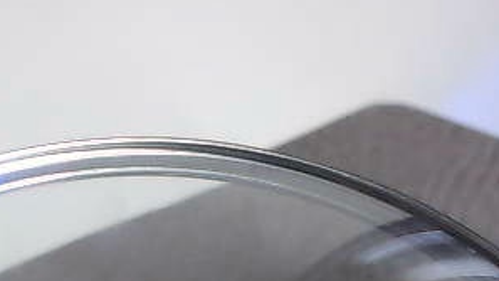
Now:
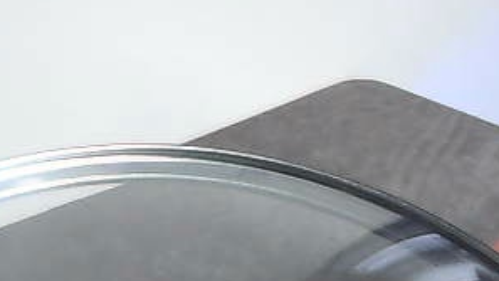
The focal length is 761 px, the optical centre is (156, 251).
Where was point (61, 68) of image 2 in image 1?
[77, 104]
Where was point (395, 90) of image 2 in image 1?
[425, 114]
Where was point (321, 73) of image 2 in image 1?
[347, 98]
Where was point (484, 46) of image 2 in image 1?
out of view
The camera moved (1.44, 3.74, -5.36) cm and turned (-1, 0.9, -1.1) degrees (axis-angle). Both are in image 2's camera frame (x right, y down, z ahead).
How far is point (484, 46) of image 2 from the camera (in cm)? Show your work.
Match in image 1: out of view, so can't triangulate
Depth by eye ≈ 154.2 cm
